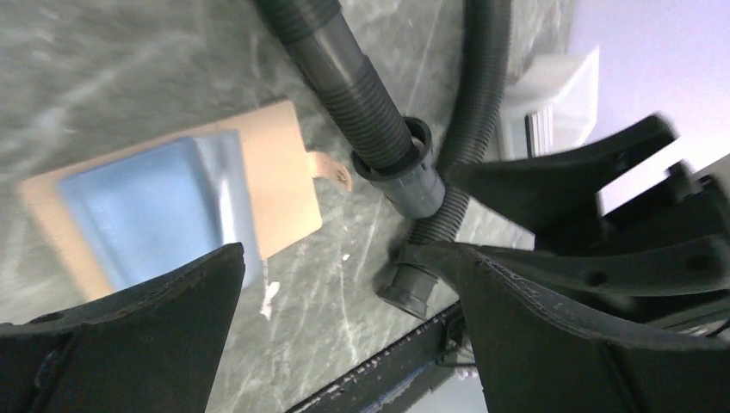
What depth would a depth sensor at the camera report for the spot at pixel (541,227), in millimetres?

~248 millimetres

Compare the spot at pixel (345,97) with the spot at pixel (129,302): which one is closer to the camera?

the spot at pixel (129,302)

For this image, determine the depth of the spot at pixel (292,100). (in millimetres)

~273 millimetres

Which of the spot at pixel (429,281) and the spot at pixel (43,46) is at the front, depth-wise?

the spot at pixel (43,46)

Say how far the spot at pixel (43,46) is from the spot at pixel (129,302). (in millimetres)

~161 millimetres

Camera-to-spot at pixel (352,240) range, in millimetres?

~353 millimetres

